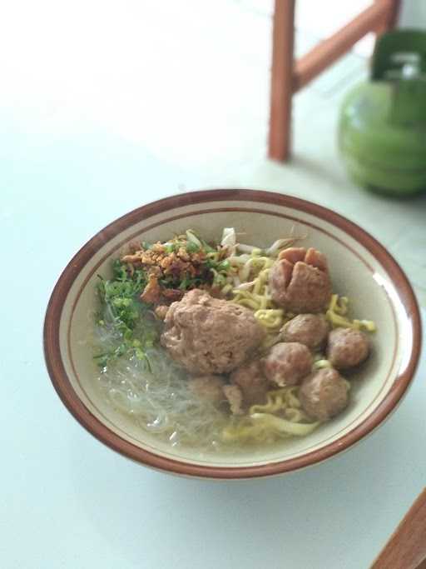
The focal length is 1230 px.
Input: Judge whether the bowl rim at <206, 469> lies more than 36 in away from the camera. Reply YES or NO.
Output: NO.
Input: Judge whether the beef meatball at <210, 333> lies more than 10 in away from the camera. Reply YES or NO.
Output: YES.
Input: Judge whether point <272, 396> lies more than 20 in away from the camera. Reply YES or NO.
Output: YES.
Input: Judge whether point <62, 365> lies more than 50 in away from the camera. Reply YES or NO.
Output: NO.
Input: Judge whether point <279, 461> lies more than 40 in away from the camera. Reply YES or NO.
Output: NO.
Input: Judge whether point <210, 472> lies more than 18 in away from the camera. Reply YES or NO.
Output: YES.
